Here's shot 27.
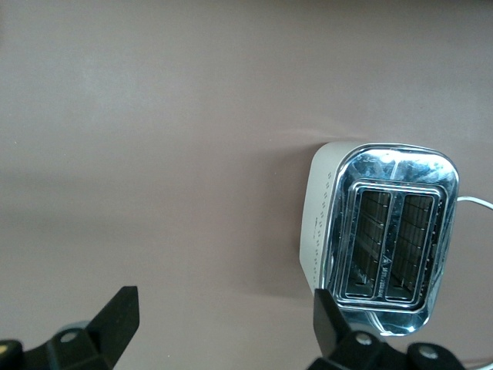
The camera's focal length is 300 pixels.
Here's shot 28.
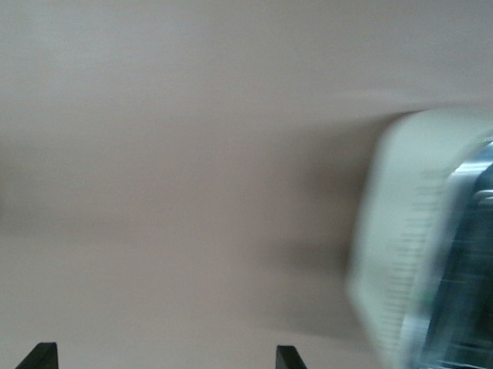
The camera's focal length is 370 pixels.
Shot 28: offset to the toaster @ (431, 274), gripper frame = 18.7 centimetres right, 0.6 centimetres up, 10.7 centimetres forward.
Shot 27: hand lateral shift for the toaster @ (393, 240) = 19.0 centimetres right.
